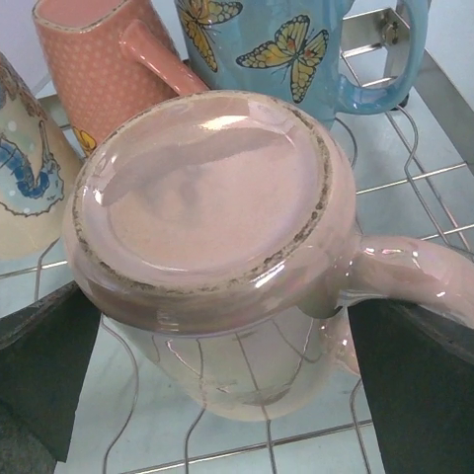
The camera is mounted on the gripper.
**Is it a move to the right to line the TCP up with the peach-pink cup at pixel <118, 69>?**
No

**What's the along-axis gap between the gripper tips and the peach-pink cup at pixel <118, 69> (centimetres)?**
11.5

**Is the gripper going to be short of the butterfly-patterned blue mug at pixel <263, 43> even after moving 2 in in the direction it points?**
Yes

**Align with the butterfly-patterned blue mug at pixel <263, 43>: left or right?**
right

